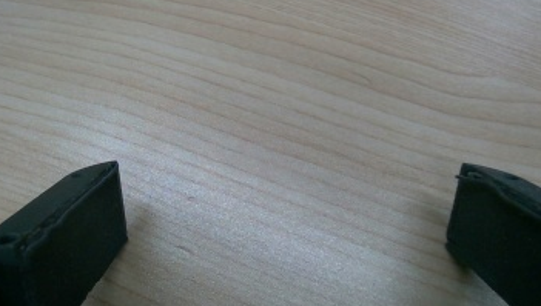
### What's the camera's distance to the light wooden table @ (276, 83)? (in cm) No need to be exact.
Around 12 centimetres.

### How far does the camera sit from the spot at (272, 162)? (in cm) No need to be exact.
11 centimetres, roughly.

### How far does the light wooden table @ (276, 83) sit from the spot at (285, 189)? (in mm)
They're about 41 millimetres apart.

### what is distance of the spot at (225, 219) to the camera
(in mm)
The depth is 98 millimetres.

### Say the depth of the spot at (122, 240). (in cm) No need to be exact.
Depth: 9 centimetres.

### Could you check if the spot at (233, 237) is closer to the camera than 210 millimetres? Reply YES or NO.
YES

